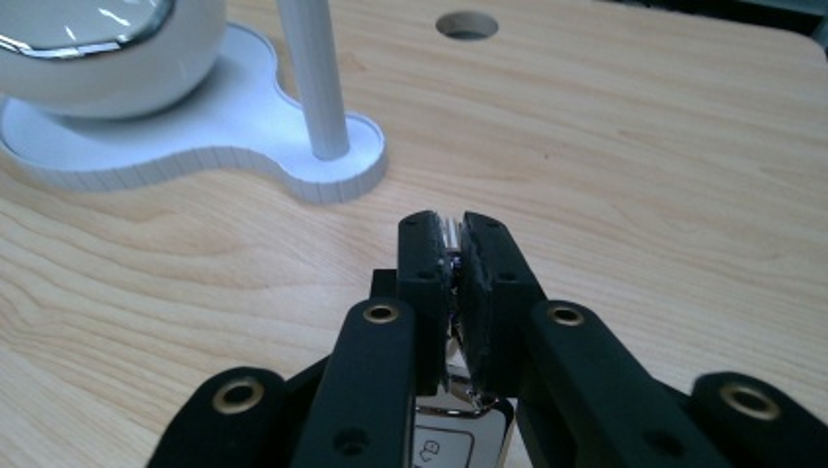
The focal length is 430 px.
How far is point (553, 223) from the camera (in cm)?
21.0
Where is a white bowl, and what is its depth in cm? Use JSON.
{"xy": [104, 59], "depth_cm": 19.2}
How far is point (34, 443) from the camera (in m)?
0.15
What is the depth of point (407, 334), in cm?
6.9
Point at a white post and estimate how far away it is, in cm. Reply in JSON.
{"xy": [317, 28], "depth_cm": 17.5}
